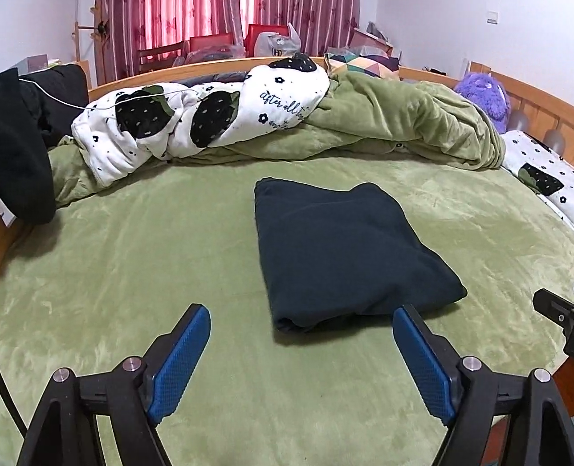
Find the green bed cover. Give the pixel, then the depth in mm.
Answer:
[128,264], 433 mm

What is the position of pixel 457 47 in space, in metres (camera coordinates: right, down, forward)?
(1.085, -1.219, 1.219)

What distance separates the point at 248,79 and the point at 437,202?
0.59 meters

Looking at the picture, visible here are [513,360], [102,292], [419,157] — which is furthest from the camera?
[419,157]

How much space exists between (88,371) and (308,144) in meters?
0.71

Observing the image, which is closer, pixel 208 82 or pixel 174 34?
pixel 208 82

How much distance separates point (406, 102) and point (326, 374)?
701 mm

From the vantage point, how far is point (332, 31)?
200.1cm

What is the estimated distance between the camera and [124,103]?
57.4 centimetres

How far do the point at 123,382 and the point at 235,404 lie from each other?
248 millimetres

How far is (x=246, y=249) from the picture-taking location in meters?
0.47

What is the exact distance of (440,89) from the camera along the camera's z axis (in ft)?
2.35

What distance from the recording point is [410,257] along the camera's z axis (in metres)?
0.36

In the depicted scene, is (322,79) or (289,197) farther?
(322,79)

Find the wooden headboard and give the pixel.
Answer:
(573,126)

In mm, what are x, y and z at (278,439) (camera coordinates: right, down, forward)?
(-12, 221, 233)

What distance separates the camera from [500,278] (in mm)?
395

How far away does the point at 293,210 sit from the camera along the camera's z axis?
468 mm

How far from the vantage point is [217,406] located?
0.26 meters

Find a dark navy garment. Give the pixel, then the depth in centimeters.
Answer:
[342, 255], 36.1 centimeters

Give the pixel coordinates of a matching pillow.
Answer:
[555,184]

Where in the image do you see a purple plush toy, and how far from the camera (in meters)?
[484,95], 0.990 meters
